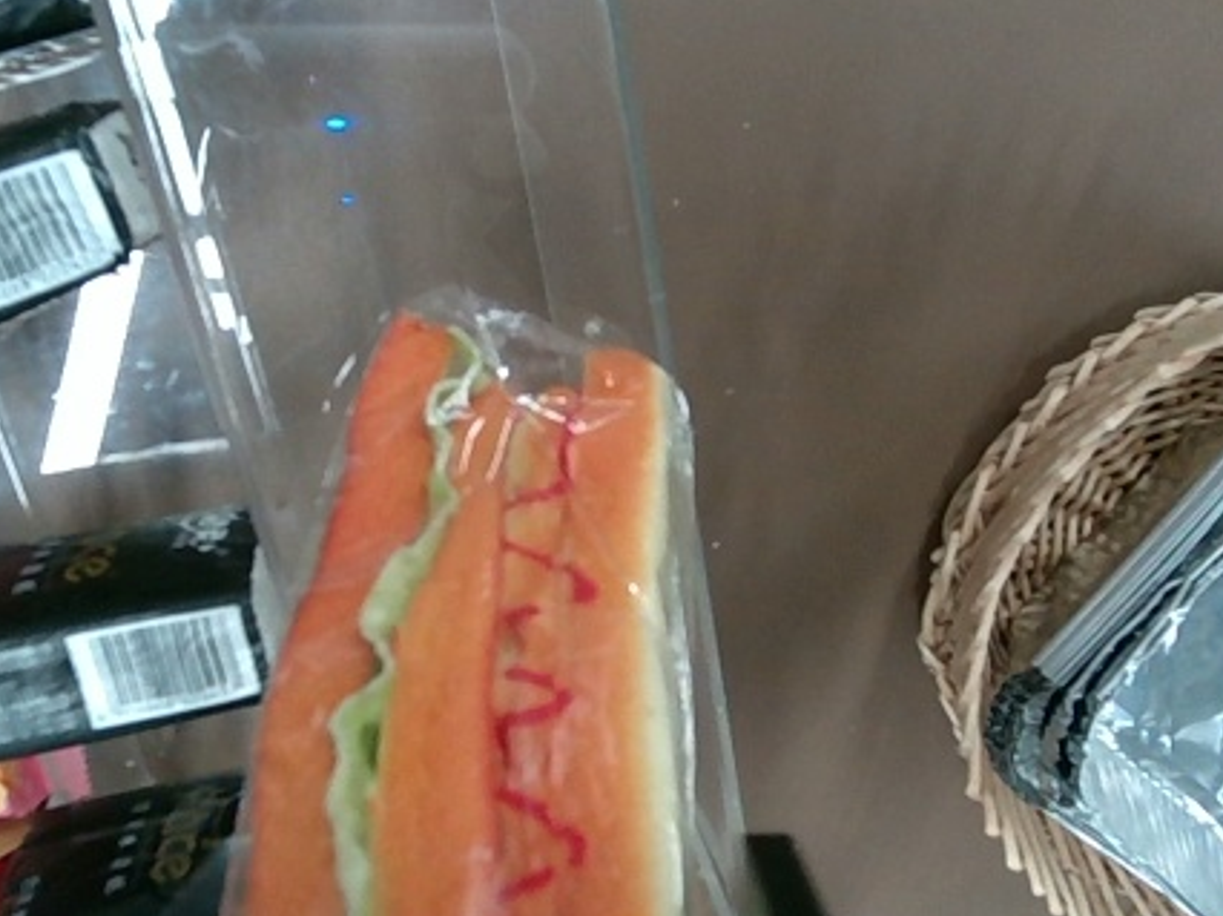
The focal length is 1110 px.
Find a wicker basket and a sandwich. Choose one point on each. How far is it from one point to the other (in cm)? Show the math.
Wicker basket: at (1063, 460), depth ≈ 31.4 cm
Sandwich: at (455, 891), depth ≈ 11.1 cm
Difference across the image ≈ 15.7 cm
Depth difference = 31.4 - 11.1 = 20.3 cm
Straight-line distance = sqrt(difference across the image^2 + depth difference^2) = sqrt(15.7^2 + 20.3^2) = 25.7 cm
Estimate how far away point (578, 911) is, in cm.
11.1
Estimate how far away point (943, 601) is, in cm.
36.6
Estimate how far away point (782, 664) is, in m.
0.398
